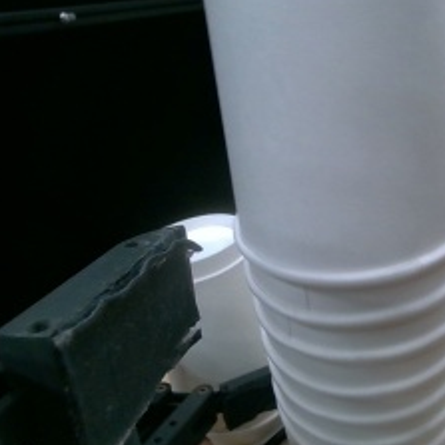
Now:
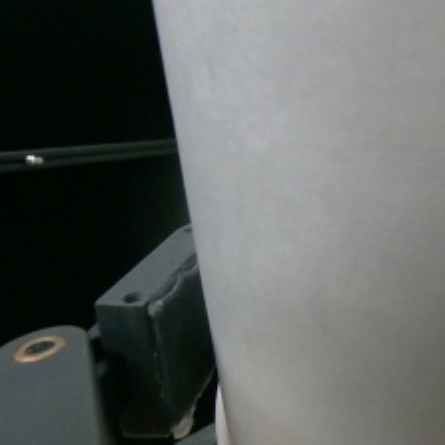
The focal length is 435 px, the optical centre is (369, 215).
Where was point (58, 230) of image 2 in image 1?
[105, 91]
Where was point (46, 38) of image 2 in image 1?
out of view
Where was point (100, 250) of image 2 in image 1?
[147, 112]
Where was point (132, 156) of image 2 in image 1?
[161, 14]
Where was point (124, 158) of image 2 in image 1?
[153, 16]
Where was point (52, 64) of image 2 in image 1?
out of view
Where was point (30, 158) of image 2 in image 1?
[64, 15]
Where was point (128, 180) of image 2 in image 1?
[161, 40]
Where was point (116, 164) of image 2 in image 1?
[147, 23]
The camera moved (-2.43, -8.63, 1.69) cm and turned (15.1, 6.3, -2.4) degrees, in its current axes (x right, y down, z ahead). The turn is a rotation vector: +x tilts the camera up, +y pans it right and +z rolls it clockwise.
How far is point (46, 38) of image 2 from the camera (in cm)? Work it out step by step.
Same point in image 1: out of view, so can't triangulate
Depth ≈ 88.0 cm
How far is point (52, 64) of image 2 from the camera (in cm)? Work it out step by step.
Same point in image 1: out of view, so can't triangulate
Depth ≈ 89.4 cm
